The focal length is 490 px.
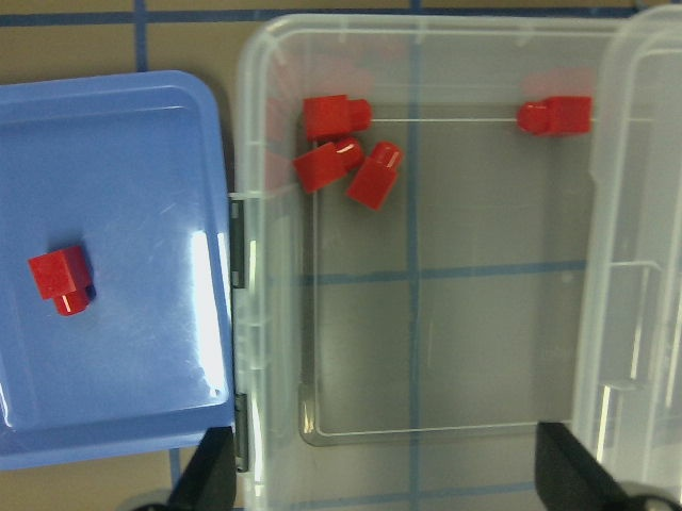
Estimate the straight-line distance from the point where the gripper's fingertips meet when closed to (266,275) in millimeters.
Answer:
159

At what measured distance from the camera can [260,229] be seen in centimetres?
28.6

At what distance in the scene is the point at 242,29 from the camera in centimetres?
42.0

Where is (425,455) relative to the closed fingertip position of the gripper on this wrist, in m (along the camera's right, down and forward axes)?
(0.068, 0.138, 0.328)

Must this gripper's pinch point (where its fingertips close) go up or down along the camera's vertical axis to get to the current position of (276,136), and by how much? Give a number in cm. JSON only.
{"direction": "up", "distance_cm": 13.6}

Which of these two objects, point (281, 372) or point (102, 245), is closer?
point (281, 372)

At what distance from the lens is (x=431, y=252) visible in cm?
45.9

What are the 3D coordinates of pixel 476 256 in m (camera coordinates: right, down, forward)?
(0.125, -0.001, 0.463)

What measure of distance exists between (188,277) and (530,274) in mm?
319

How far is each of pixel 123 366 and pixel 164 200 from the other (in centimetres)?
15.9

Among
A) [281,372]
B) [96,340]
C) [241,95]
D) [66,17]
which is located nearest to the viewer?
[241,95]

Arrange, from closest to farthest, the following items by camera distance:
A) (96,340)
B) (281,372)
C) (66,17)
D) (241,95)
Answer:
(241,95) → (281,372) → (66,17) → (96,340)

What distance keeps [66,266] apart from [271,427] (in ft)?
0.754

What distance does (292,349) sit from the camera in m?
0.448

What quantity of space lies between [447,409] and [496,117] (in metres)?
0.279

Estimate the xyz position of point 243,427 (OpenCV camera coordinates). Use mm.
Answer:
(-61, 104, 302)

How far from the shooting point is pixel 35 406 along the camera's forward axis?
0.455 m

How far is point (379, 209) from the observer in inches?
17.67

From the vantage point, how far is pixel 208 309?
0.452 meters

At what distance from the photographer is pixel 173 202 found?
1.431ft

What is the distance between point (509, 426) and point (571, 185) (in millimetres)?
241

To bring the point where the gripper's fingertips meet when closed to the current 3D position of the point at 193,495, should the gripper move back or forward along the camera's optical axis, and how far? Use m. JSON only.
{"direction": "back", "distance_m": 0.049}

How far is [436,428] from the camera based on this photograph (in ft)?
1.593

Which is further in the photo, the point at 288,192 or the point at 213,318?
the point at 213,318

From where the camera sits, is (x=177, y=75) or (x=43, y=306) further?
(x=43, y=306)

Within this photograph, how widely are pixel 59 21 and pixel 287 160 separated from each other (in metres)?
0.232

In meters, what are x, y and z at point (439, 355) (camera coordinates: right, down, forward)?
(0.092, 0.094, 0.474)
